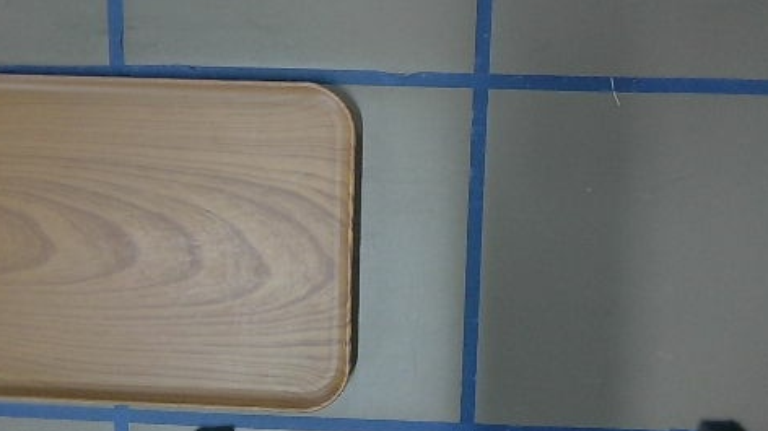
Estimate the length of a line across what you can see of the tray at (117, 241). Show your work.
Physical size ≈ 22.4 cm
Edge pixels: (119, 401), (129, 80)
Apparent size = √((129 - 119)² + (401 - 80)²) = 321 px
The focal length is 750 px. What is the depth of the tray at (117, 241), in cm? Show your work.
Distance = focal length · physical size / apparent size = 750 · 22.4 / 321 = 52.3 cm
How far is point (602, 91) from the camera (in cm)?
49.4
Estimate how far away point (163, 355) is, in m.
0.523
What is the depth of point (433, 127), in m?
0.501
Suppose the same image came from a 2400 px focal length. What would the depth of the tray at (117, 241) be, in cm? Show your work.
Distance = focal length · physical size / apparent size = 2400 · 22.4 / 321 = 167.5 cm
